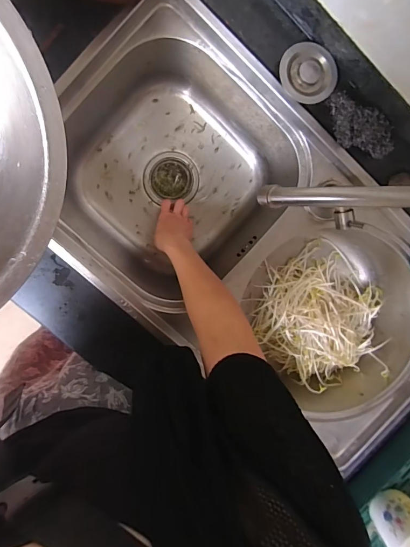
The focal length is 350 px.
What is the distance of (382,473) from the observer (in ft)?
2.06

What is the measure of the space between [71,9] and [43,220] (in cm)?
34.2

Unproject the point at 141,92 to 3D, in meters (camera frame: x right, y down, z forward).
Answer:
(-0.118, -0.338, 0.607)

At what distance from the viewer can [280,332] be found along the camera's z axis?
71.0cm

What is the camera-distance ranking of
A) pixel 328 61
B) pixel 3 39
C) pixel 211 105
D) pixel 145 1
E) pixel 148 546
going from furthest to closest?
pixel 211 105 > pixel 328 61 > pixel 145 1 > pixel 3 39 > pixel 148 546

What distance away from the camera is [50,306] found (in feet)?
1.71

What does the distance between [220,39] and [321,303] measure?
491 millimetres

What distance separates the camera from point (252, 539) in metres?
0.22

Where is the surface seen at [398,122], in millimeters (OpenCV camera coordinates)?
(276, -220, 491)

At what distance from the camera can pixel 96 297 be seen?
530 mm

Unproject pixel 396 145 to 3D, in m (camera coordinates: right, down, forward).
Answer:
(0.285, -0.195, 0.518)

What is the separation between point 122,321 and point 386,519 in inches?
19.56

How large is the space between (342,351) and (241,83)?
506mm

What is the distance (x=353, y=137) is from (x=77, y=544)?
537 mm

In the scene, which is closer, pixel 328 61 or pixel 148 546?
pixel 148 546

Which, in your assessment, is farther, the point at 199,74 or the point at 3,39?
the point at 199,74

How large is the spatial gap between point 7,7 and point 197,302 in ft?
1.21

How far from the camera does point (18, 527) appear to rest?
244 mm

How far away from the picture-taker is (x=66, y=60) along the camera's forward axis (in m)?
0.45

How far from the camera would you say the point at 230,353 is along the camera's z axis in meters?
0.39

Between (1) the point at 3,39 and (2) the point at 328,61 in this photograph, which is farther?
(2) the point at 328,61

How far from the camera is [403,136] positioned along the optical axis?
0.51 m

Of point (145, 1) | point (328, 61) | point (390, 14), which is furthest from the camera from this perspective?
point (328, 61)
